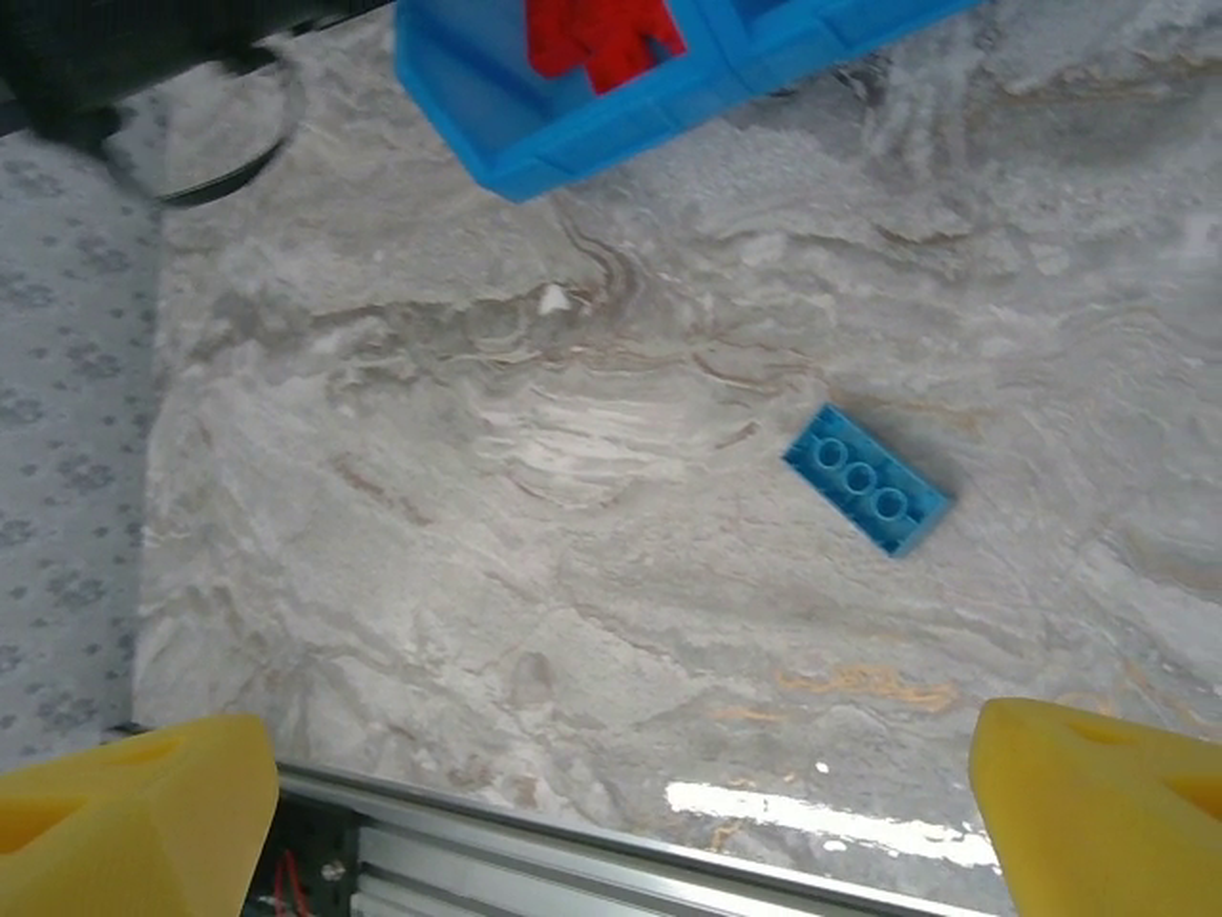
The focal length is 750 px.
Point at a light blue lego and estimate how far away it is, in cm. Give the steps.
Location: (884, 497)
Edge pixels: (803, 434), (927, 532)
Size in the image = √((927 - 803)² + (532 - 434)²) = 158 px
True size ≈ 6.4 cm
Depth = focal length × true size / size in the image = 750 × 6.4 / 158 = 30.4 cm
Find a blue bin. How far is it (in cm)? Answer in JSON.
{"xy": [451, 52], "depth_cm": 38.9}
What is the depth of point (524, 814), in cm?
41.6
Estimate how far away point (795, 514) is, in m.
0.342
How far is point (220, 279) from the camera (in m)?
0.683
